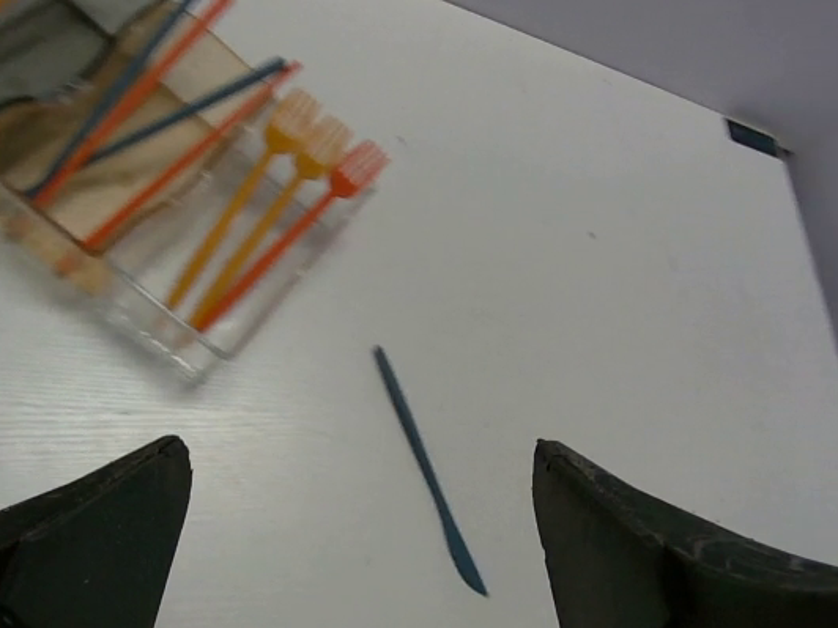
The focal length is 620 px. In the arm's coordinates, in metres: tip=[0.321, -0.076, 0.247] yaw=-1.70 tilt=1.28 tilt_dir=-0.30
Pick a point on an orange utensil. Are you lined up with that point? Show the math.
Orange utensil: pixel (358, 169)
Going straight down, the gripper lands at: (168, 540)
Offset right in the image ~ 0.076 m
Offset up in the image ~ 0.228 m
Image right, in the arm's axes = (cos(yaw), sin(yaw)) = (cos(-1.70), sin(-1.70)) = (-0.129, -0.992)
Image up, in the arm's axes = (-sin(yaw), cos(yaw)) = (0.992, -0.129)
Move = offset right * image right + offset up * image up = 0.076 * (-0.129, -0.992) + 0.228 * (0.992, -0.129) = (0.216, -0.105) m
New position = tip + move = (0.321, -0.076) + (0.216, -0.105) = (0.537, -0.181) m
Distance to move = sqrt(0.216**2 + (-0.105)**2) = 0.240 m
Lined up (within 0.02 m)? 0.240 >= 0.02, so no
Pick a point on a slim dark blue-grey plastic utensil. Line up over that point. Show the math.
Slim dark blue-grey plastic utensil: pixel (457, 546)
Going straight down, the gripper lands at: (168, 540)
Offset right in the image ~ 0.192 m
Offset up in the image ~ 0.006 m
Image right, in the arm's axes = (cos(yaw), sin(yaw)) = (cos(-1.70), sin(-1.70)) = (-0.129, -0.992)
Image up, in the arm's axes = (-sin(yaw), cos(yaw)) = (0.992, -0.129)
Move = offset right * image right + offset up * image up = 0.192 * (-0.129, -0.992) + 0.006 * (0.992, -0.129) = (-0.019, -0.191) m
New position = tip + move = (0.321, -0.076) + (-0.019, -0.191) = (0.302, -0.267) m
Distance to move = sqrt((-0.019)**2 + (-0.191)**2) = 0.192 m
Lined up before moving (within 0.02 m)? 0.192 >= 0.02, so no
